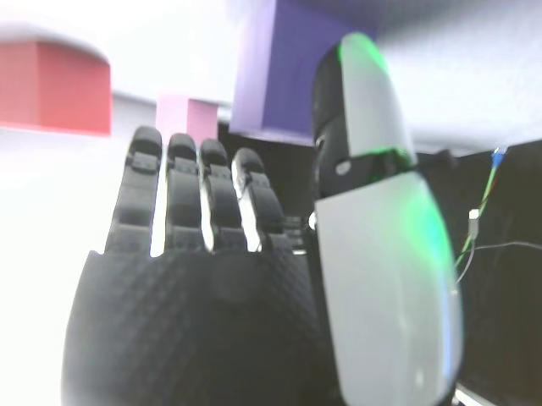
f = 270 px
From the camera's point of view, is the spot at pixel <2, 229> or the spot at pixel <107, 57> farther away?
=> the spot at pixel <2, 229>
What's the range from the camera to the spot at pixel <13, 108>?
=> approx. 8 in
Estimate depth: the spot at pixel <3, 281>.
=> approx. 14 in
